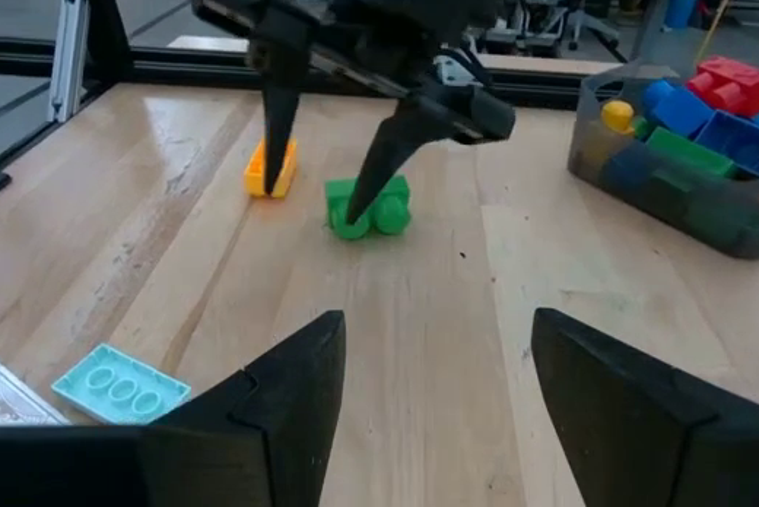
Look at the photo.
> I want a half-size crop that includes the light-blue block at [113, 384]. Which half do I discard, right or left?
Right.
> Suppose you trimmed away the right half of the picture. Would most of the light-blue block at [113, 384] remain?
Yes.
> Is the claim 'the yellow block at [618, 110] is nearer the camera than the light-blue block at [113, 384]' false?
Yes.
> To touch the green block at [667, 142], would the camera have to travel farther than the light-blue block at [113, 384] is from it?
Yes.
